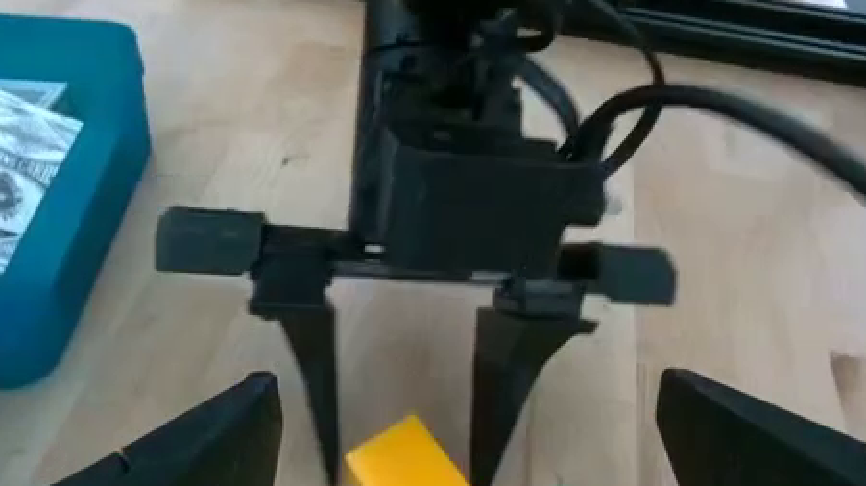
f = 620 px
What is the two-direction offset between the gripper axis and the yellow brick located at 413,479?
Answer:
left by 0.8 cm and down by 8.5 cm
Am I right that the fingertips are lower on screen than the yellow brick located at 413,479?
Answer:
no
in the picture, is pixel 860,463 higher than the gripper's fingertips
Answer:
no
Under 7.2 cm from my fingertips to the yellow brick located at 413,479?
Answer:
no
